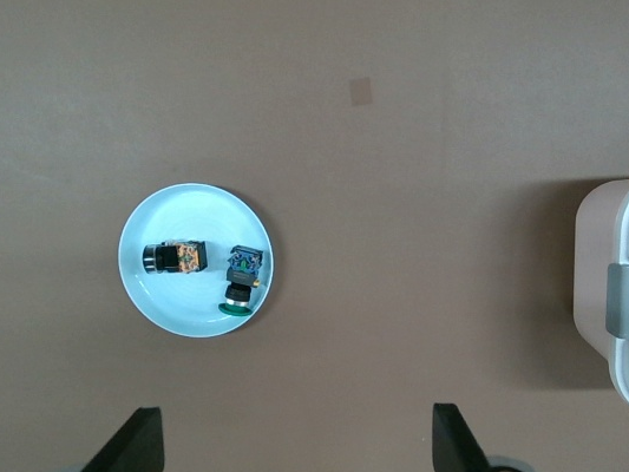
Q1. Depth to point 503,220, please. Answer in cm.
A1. 52.3 cm

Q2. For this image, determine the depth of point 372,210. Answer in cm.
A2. 53.4 cm

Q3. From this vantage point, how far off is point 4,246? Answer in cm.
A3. 57.5 cm

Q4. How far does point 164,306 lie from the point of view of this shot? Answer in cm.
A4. 56.5 cm

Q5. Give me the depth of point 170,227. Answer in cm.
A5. 55.2 cm

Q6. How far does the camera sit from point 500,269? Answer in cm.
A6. 53.1 cm

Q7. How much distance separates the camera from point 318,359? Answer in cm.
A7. 56.3 cm

